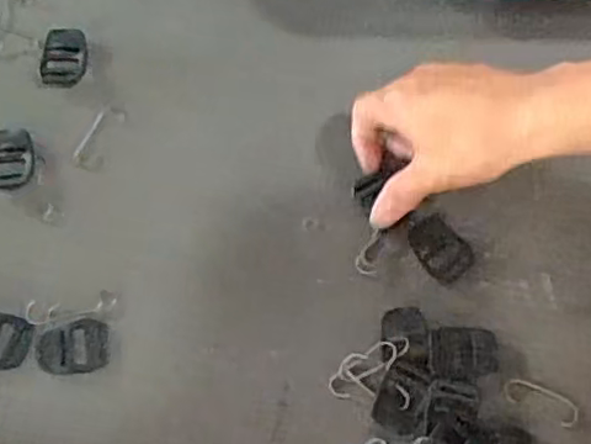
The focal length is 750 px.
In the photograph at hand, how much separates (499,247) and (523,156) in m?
0.094

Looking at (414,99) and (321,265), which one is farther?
(321,265)

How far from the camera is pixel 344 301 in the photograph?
429 mm

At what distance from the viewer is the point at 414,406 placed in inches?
16.01

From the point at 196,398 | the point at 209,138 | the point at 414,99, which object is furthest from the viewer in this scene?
the point at 209,138

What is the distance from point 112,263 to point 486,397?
0.228m

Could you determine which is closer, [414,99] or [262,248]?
[414,99]

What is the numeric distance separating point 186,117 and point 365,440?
0.728 feet

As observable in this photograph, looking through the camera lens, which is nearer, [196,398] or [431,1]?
[196,398]

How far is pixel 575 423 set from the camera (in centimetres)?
40.4

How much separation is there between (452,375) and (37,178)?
0.273 metres

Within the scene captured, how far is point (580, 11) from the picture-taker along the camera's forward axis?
0.474 metres

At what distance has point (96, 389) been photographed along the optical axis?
426 millimetres

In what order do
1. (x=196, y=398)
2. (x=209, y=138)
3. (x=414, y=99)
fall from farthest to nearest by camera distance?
1. (x=209, y=138)
2. (x=196, y=398)
3. (x=414, y=99)

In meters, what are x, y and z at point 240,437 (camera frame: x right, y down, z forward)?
(-0.030, 0.119, 0.415)

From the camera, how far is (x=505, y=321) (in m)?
0.420

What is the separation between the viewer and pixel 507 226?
0.437 m

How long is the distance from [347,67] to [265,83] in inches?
2.12

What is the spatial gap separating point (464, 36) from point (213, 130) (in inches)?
6.75

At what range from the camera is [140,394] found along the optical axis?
0.425 m

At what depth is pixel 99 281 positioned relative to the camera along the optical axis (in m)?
0.442

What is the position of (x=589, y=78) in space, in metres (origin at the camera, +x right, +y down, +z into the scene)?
(0.132, -0.065, 0.331)

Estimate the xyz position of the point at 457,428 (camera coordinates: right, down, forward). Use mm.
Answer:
(88, 112, 401)
